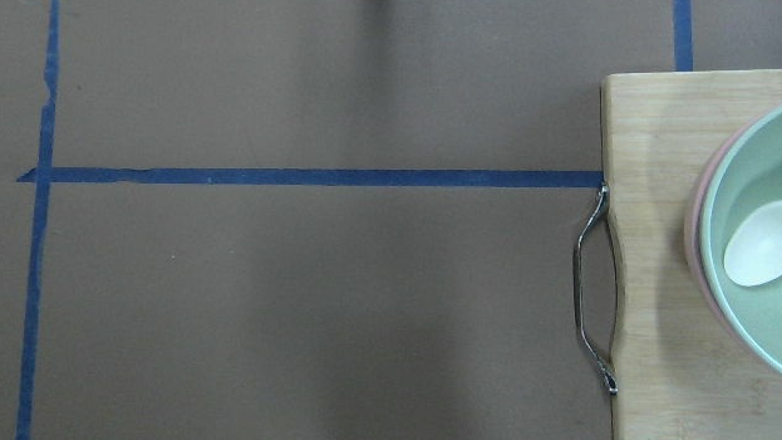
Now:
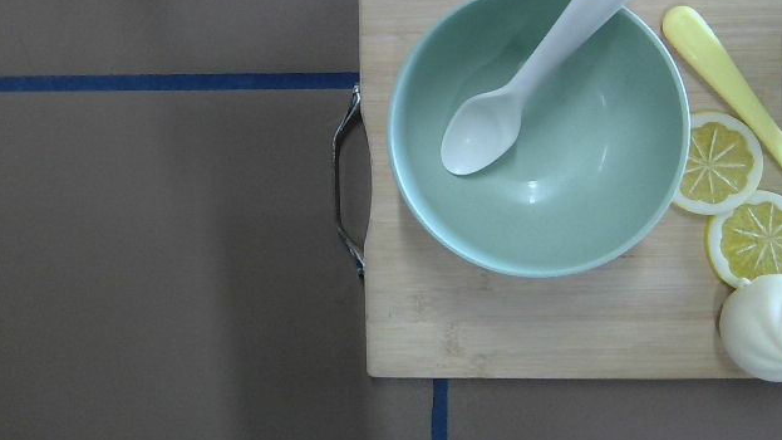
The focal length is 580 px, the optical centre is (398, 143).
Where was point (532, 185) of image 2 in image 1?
out of view
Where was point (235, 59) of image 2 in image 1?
[466, 155]
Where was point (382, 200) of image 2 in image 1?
[637, 310]
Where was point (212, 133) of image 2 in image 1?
[440, 232]
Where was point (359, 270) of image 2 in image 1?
[610, 387]
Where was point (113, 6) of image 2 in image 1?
[341, 101]
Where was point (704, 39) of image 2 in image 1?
out of view
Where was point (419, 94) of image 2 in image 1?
[718, 200]
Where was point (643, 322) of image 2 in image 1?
out of view
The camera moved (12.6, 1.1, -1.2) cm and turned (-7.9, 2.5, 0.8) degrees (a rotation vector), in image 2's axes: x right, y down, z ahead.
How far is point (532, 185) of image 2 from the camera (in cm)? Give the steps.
In image 1: out of view, so can't triangulate
Depth by eye: about 31.4 cm
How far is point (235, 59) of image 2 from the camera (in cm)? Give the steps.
In image 1: (466, 155)
Lens distortion: small
Without the rotation = (466, 155) rotated by (7.9, -2.5, -0.8) degrees = (440, 74)
Shift in x = 440 - 235 = 205 px
Pixels from centre = 440 - 398 = 42 px
Depth = (focal length * move right - pixels from centre * move ahead) / shift = (580 * 12.6 - 42 * (-1.2)) / 205 = (7308 - (-50.4)) / 205 = 7358.4 / 205 = 35.9 cm
